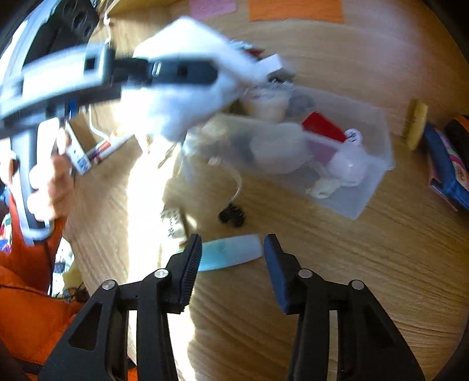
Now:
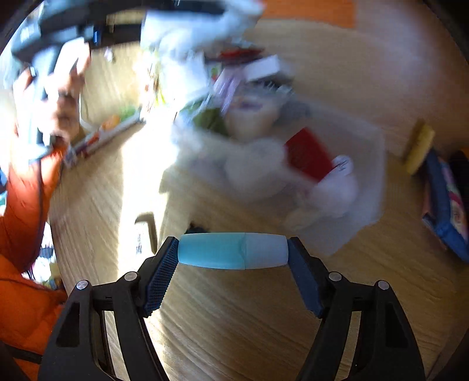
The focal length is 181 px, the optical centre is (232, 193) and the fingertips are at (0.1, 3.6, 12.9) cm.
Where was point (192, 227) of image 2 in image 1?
[225, 206]
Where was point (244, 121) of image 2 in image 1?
[259, 109]
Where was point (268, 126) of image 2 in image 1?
[280, 114]
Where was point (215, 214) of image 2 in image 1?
[244, 193]
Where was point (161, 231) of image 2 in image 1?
[193, 214]
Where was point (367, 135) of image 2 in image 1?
[369, 113]
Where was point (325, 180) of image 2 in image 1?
[341, 151]
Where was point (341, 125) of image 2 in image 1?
[345, 107]
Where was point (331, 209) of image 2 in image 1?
[349, 177]
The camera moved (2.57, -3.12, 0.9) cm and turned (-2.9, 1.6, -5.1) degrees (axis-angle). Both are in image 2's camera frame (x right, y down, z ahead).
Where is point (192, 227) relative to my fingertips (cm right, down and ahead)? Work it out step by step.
Same point in image 1: (225, 206)
Lens distortion: small
Corrected for the turn = (225, 206) rotated by (2.9, -1.6, 5.1) degrees = (219, 196)
Disparity in y = 196 - 227 = -31 px
Pixels from centre = 196 - 193 = 3 px
Depth = (focal length * move down - pixels from centre * move ahead) / disparity = (181 * (-3.12) - 3 * 0.9) / (-31) = (-564.72 - 2.7) / (-31) = -567.42 / (-31) = 18.3 cm
Right of the camera ~ -4.2 cm
Down from the camera ~ 3.5 cm
Offset = (right, down, depth) - fingertips = (-4.2, 3.5, 18.3) - (0.1, 3.6, 12.9) = (-4.3, -0.1, 5.4) cm
Between the fingers? no
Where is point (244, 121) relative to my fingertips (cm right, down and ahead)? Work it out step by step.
Same point in image 1: (259, 109)
Lens distortion: too large to triangulate
Depth ~ 19.4 cm
Right of the camera ~ 1.3 cm
Down from the camera ~ -8.2 cm
Offset = (right, down, depth) - fingertips = (1.3, -8.2, 19.4) - (0.1, 3.6, 12.9) = (1.2, -11.8, 6.5) cm
Between the fingers? no
